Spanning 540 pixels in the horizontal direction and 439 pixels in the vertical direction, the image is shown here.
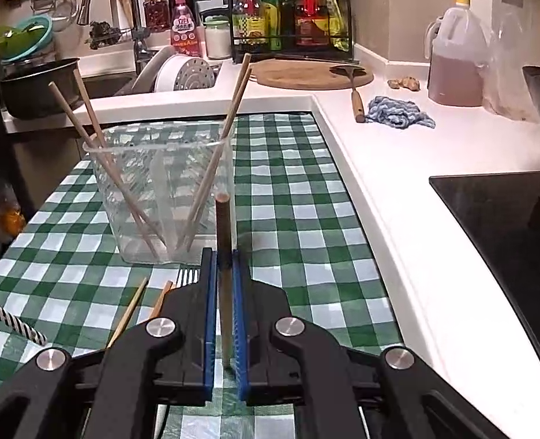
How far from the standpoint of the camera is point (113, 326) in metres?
0.323

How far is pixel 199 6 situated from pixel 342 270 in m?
1.233

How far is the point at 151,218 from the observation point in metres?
0.370

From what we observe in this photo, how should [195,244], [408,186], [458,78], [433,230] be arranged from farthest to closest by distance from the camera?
[458,78], [408,186], [195,244], [433,230]

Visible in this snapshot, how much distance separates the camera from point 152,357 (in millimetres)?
73

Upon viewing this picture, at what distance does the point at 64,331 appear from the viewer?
0.309 m

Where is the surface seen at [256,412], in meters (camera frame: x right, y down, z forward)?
(-0.006, 0.157, 0.259)

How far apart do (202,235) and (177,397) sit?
32.1 centimetres

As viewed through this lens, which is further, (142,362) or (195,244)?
(195,244)

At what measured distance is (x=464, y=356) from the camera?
0.229 meters

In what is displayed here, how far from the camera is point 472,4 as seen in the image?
664 millimetres

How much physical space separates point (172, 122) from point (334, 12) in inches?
26.33

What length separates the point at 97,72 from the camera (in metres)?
1.134

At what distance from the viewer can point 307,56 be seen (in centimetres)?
102.7

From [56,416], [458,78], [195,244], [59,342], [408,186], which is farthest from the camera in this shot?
[458,78]

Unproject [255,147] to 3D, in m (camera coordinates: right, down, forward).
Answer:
(-0.027, -0.133, 0.654)

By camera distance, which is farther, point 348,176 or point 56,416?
point 348,176

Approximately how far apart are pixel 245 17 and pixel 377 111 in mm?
656

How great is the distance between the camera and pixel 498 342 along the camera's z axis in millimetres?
233

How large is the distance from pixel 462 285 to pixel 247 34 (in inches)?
39.85

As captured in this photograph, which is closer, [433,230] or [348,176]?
[433,230]

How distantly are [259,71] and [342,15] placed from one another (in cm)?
39.8

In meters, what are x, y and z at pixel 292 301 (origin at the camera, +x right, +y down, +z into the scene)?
(0.024, 0.085, 0.359)
